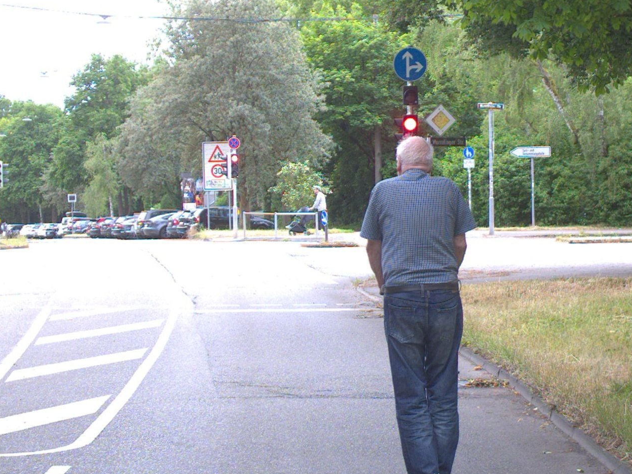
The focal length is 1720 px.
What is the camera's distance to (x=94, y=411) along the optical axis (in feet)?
43.3

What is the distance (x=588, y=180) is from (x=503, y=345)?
4593 cm

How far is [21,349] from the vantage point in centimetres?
1917

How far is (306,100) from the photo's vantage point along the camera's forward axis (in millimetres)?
69785

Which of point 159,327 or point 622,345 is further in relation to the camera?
point 159,327

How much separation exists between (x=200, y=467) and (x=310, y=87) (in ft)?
198

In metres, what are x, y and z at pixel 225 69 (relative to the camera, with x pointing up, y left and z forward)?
(6.78, 3.69, 70.22)

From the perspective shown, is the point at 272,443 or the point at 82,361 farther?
the point at 82,361

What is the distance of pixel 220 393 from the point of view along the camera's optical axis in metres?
14.5

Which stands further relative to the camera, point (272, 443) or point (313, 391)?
point (313, 391)

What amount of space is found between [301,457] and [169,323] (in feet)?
41.5

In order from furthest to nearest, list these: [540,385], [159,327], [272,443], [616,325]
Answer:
[159,327] → [616,325] → [540,385] → [272,443]

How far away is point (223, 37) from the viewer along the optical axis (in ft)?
227

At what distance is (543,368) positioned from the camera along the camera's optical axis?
14.2 metres

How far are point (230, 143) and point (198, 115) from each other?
191cm

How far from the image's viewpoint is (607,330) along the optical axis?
16688 millimetres

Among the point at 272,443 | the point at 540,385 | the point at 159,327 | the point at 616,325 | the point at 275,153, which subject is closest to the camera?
the point at 272,443

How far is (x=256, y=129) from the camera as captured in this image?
69765mm

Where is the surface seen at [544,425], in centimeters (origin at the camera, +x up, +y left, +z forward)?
(-136, -166, 1242)

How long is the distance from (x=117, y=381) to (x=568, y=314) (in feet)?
18.7

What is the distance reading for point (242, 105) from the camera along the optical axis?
6891 cm

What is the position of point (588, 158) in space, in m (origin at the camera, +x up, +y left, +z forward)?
(2.85, -9.94, 62.57)

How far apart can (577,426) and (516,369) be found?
3.73 meters
